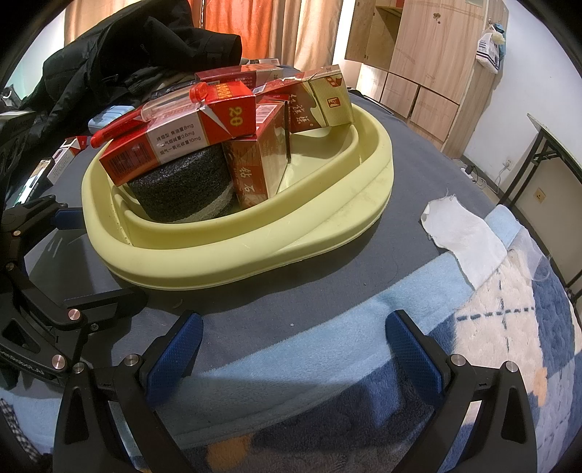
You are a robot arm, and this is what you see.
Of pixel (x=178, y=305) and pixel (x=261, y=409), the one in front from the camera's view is pixel (x=261, y=409).
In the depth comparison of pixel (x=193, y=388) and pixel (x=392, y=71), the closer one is pixel (x=193, y=388).
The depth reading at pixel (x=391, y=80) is 125 centimetres.
